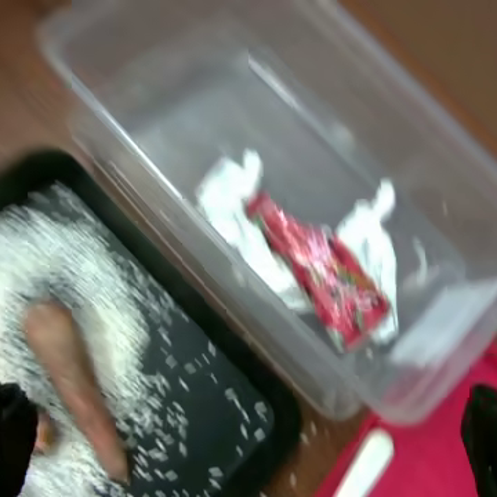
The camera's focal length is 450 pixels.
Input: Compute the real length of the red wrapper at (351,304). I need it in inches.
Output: about 4.6 in
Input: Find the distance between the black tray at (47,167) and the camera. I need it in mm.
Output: about 332 mm
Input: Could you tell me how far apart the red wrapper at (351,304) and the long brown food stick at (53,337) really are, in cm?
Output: about 20.7 cm
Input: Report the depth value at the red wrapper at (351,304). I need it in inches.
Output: about 13.1 in
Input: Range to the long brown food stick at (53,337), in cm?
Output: about 28.3 cm
